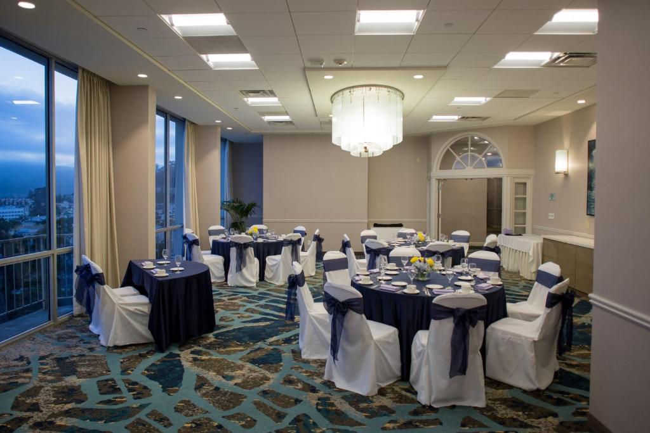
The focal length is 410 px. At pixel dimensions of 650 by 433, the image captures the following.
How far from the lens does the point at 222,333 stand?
4.91 meters

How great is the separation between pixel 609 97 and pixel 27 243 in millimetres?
6072

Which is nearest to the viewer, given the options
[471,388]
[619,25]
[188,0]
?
[619,25]

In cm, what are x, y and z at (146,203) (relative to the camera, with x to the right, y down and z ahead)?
(-290, -22, 659)

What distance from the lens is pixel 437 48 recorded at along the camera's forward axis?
497 cm

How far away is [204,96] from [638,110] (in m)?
6.58

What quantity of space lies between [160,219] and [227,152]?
516 centimetres

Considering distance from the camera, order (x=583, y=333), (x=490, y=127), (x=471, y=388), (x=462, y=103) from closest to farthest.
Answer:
(x=471, y=388) → (x=583, y=333) → (x=462, y=103) → (x=490, y=127)

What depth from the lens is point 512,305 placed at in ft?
14.8

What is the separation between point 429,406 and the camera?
3215 mm

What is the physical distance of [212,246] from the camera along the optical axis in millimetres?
8320

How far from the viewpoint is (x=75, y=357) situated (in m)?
4.17

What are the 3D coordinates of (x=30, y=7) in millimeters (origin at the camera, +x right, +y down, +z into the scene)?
(-2818, -2002, 3881)

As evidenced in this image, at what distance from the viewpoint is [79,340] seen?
467cm

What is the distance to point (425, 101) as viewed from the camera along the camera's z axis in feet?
24.8

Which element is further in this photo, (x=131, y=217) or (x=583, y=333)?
(x=131, y=217)

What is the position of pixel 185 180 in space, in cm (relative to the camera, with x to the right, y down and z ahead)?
(-330, -86, 962)

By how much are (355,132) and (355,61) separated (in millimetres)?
1137

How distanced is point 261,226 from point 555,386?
743cm

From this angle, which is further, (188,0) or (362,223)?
(362,223)

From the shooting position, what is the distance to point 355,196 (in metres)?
11.6

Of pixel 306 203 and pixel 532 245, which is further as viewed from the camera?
pixel 306 203

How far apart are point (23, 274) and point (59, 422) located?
2.71 meters
